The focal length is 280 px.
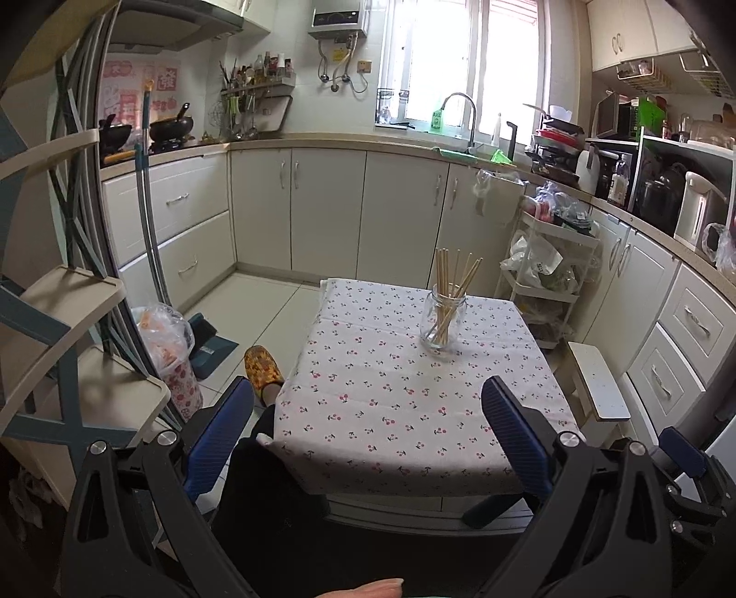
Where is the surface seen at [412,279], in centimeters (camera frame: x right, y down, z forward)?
(23.9, -10.2, 144.1)

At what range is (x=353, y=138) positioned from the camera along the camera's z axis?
150.1 centimetres

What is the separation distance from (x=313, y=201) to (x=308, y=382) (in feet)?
3.54

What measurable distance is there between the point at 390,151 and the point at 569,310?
110.8cm

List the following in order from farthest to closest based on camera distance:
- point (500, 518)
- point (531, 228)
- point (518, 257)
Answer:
point (518, 257)
point (531, 228)
point (500, 518)

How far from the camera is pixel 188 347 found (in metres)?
0.69

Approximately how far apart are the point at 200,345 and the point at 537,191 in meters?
1.48

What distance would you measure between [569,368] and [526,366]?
1.772 feet

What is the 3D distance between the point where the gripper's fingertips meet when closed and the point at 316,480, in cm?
32.9

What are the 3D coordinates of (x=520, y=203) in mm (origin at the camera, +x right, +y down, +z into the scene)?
(656, -407, 1030)

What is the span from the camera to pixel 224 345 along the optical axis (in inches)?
41.88

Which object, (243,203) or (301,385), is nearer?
(301,385)

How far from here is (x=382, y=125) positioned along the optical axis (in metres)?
1.53

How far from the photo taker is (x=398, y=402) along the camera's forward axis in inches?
17.13

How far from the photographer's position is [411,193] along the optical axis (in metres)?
1.22

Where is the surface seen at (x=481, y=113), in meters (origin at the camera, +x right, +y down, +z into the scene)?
(0.750, -1.202, 1.440)

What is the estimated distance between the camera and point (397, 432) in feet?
1.25

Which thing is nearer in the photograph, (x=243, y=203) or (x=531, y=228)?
(x=531, y=228)

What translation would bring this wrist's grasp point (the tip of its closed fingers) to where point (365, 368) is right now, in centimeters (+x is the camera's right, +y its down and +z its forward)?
(-0.1, 8.8, 36.8)

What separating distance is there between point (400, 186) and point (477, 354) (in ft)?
2.98

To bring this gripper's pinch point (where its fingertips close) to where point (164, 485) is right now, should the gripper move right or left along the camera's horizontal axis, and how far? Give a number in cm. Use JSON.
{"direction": "left", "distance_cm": 5.0}

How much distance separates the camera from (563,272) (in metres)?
0.98

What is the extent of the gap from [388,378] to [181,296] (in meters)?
1.16

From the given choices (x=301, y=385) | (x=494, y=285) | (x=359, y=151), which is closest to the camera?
(x=301, y=385)

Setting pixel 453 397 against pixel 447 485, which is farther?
pixel 453 397

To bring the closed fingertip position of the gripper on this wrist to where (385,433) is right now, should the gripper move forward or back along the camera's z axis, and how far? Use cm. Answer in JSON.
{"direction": "forward", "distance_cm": 24.8}

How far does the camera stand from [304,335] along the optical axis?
3.997ft
